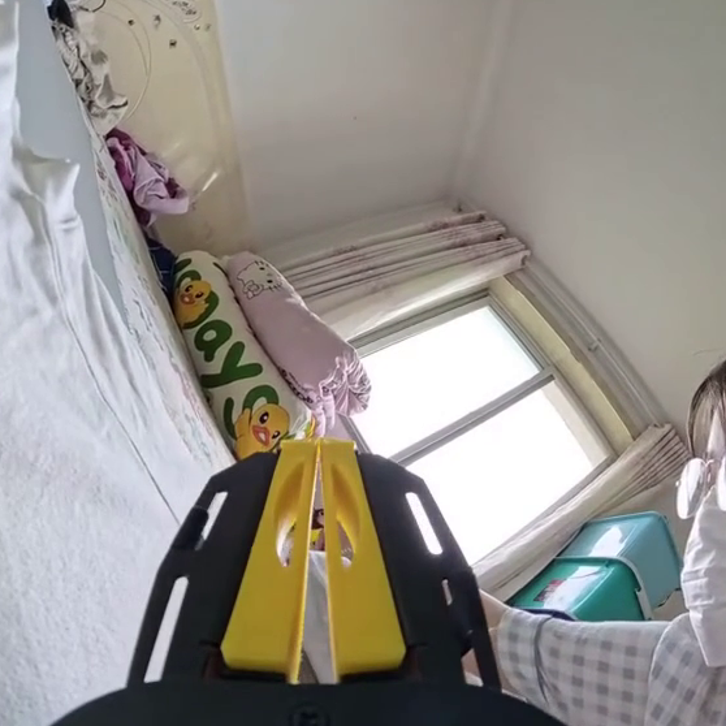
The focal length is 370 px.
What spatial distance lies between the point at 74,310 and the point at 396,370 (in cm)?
243.3

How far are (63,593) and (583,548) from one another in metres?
2.07

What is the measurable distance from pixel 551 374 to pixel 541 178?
152.3cm

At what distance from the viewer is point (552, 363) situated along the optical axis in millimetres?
2797

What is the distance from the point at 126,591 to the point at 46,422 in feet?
0.25

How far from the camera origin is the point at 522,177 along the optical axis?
2695 millimetres

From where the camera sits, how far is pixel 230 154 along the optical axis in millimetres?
1898

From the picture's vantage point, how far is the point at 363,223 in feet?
9.48

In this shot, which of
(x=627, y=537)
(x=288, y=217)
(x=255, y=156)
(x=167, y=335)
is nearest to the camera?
(x=167, y=335)

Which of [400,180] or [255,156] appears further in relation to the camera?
[400,180]

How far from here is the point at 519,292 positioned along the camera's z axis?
9.409 ft

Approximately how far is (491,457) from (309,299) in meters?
1.56

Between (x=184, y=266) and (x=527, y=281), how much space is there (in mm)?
2601

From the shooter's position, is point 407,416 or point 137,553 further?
point 407,416

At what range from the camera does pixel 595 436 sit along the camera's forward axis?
2482mm

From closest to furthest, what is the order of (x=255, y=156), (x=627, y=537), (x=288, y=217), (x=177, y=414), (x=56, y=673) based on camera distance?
(x=56, y=673) → (x=177, y=414) → (x=627, y=537) → (x=255, y=156) → (x=288, y=217)

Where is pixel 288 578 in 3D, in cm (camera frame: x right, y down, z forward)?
(-1.5, 4.6, 6.8)

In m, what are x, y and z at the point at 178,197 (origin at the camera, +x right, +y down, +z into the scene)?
(-0.886, -0.871, 1.622)

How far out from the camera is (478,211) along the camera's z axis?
3128 mm

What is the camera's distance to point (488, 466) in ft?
7.49

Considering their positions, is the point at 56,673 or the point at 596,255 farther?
the point at 596,255

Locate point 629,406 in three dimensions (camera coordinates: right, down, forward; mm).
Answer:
(2043, 237, 2406)

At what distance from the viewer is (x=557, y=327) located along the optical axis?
271.5 cm
